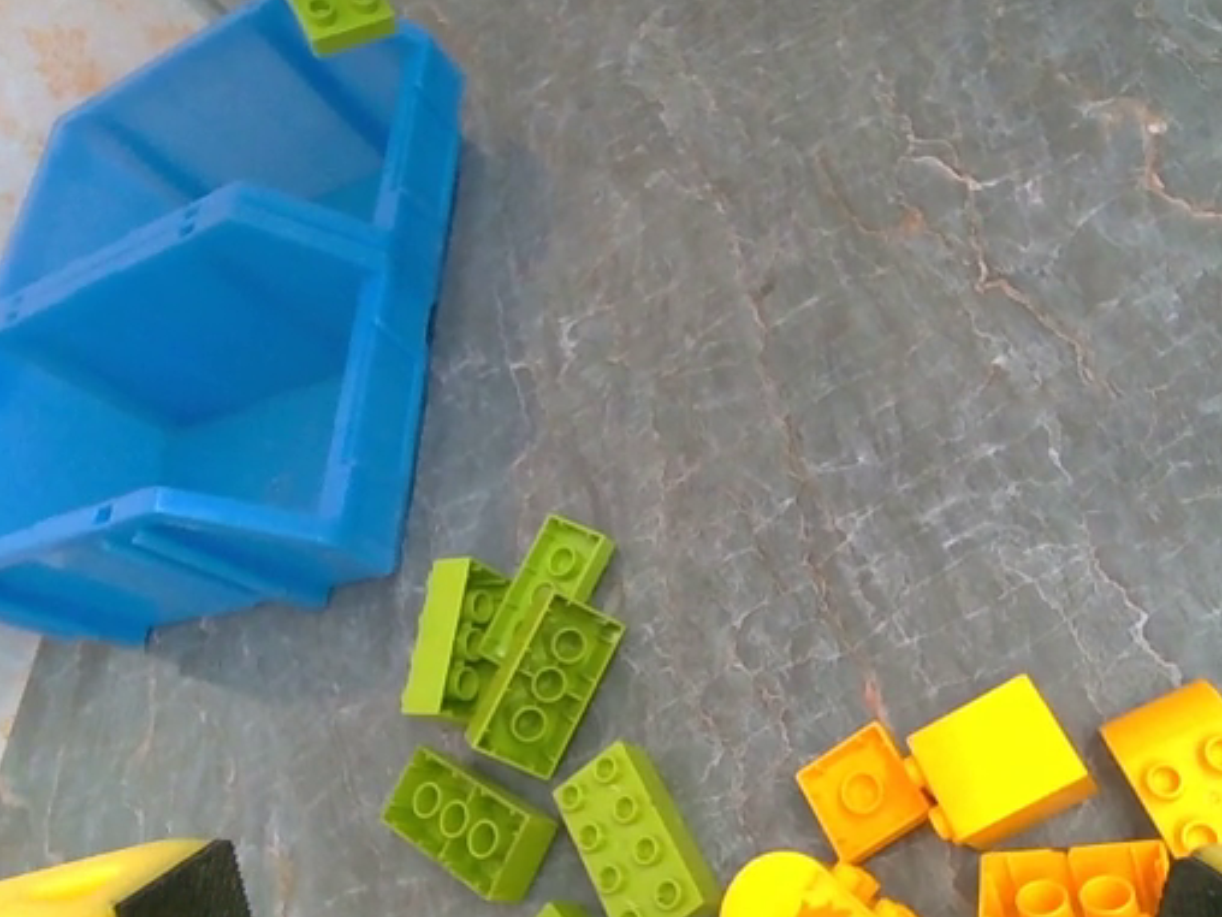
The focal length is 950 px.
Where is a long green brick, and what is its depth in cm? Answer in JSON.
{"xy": [645, 865], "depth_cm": 30.3}
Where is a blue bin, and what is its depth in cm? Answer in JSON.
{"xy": [176, 439], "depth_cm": 56.6}
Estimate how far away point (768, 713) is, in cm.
32.8
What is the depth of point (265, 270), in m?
0.441
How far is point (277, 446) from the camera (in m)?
0.519
